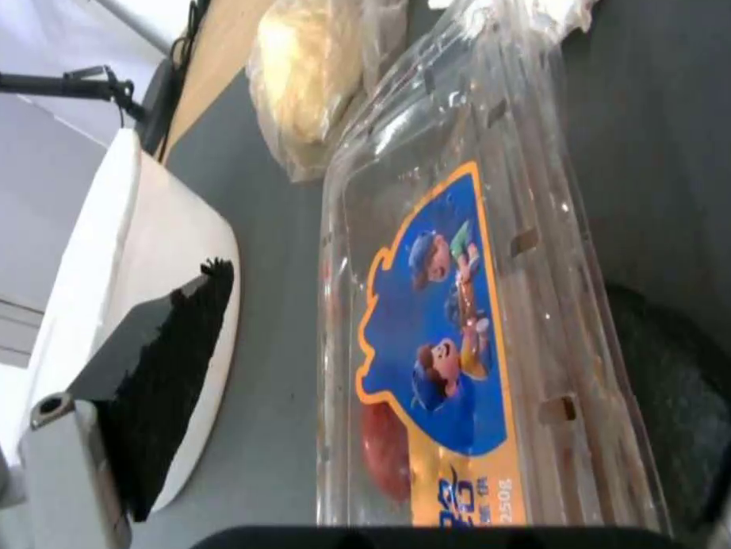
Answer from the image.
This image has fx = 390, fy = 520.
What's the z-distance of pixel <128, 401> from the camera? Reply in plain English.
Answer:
The distance between the lens and pixel <128, 401> is 7.0 cm.
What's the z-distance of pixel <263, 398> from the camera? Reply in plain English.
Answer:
From the lens, pixel <263, 398> is about 22.0 cm away.
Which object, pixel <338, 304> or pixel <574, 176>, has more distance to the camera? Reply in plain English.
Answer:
When pixel <338, 304> and pixel <574, 176> are compared by camera distance, the farther is pixel <338, 304>.
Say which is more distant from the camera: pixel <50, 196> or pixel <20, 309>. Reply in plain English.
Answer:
Of pixel <50, 196> and pixel <20, 309>, the more distant from the viewpoint is pixel <50, 196>.
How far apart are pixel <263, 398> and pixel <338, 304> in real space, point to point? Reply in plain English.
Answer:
A string stretched from pixel <263, 398> to pixel <338, 304> would measure 7.1 cm.
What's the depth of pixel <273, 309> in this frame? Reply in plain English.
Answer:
The distance between the camera and pixel <273, 309> comes out to 23.7 cm.
